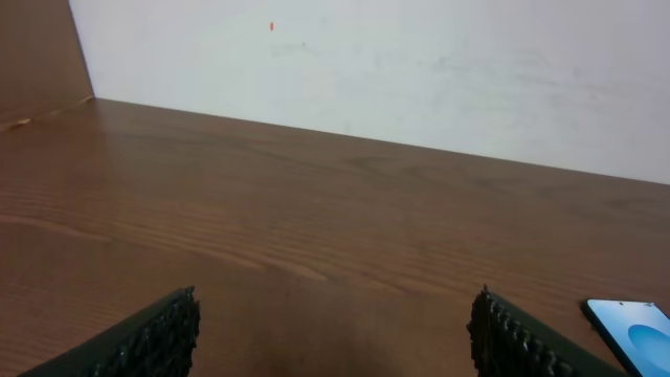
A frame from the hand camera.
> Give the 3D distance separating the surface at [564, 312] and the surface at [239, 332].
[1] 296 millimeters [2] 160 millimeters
[1]
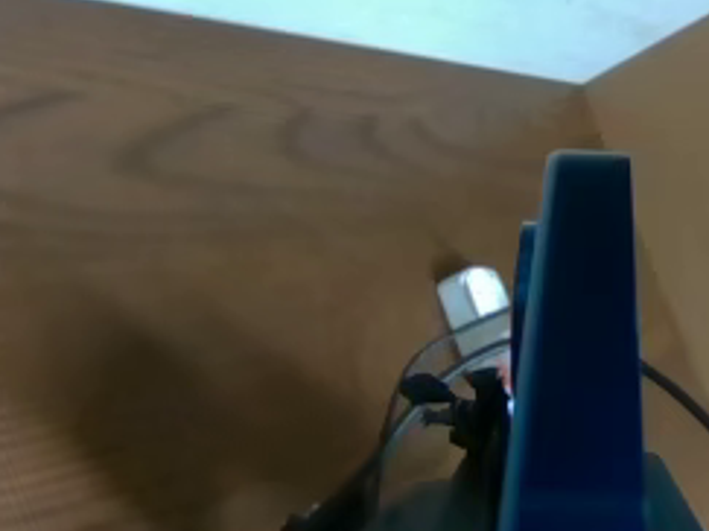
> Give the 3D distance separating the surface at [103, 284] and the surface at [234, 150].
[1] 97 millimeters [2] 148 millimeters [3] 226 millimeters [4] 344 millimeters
[2]
